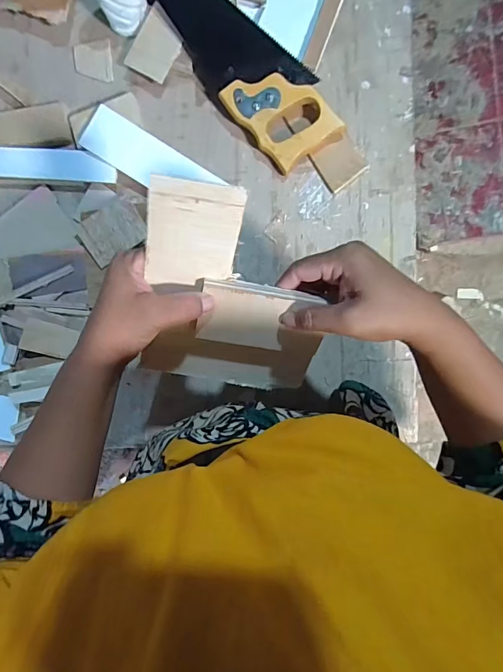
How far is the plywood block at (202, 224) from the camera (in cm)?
29.7
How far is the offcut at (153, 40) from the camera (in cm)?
54.1
